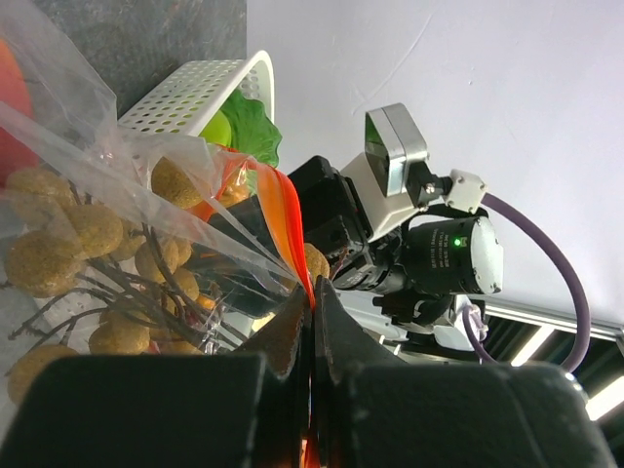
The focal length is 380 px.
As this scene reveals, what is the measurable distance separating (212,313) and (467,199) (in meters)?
0.18

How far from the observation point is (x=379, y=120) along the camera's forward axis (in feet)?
0.72

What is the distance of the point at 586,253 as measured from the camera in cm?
79.8

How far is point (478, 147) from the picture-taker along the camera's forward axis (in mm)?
687

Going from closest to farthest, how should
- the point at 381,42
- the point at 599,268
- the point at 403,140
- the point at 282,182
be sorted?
1. the point at 282,182
2. the point at 403,140
3. the point at 381,42
4. the point at 599,268

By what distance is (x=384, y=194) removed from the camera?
23.7cm

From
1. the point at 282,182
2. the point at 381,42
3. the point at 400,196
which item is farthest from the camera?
the point at 381,42

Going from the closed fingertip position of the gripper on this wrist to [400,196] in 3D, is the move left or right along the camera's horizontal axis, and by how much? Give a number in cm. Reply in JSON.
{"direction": "right", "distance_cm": 5.3}

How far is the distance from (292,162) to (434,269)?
1.783 feet

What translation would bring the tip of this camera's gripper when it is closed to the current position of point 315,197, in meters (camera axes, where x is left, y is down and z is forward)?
(0.000, -0.044, 0.105)

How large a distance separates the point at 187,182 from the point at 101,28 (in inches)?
8.07

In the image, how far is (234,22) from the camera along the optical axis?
0.53 meters

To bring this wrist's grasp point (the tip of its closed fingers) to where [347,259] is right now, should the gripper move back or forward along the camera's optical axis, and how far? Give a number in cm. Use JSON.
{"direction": "forward", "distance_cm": 9.1}

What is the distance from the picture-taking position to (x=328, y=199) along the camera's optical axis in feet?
0.82

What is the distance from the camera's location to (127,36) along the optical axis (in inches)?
12.26

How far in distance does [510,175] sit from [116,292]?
0.72 meters

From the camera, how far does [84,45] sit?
0.27m

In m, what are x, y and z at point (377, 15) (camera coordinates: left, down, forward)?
(-0.092, -0.336, 0.578)

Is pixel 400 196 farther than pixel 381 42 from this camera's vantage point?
No

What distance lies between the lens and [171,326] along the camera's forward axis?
15.1 centimetres

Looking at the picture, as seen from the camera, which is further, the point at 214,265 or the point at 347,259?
the point at 347,259

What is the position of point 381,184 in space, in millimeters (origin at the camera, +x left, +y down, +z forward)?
(-39, -31, 236)

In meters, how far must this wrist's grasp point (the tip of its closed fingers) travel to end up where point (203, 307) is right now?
0.05

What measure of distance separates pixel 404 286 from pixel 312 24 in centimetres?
47.2

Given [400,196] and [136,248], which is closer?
[136,248]

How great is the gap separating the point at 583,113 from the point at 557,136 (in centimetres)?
4.9

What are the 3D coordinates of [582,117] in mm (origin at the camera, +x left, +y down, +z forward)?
(-435, -194, 621)
